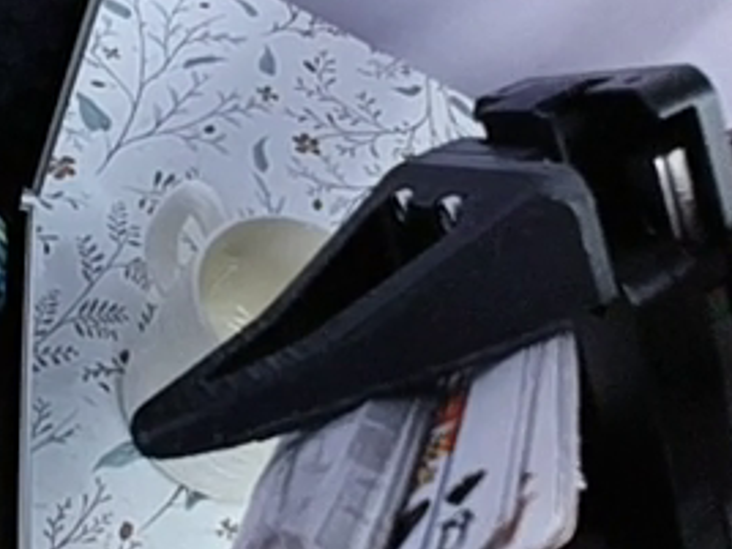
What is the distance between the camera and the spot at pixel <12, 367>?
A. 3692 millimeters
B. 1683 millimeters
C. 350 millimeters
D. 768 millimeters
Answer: C.
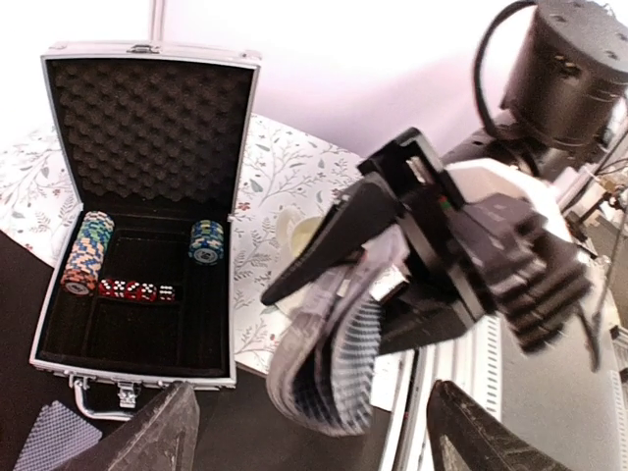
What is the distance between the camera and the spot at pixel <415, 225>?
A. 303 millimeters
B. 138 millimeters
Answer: B.
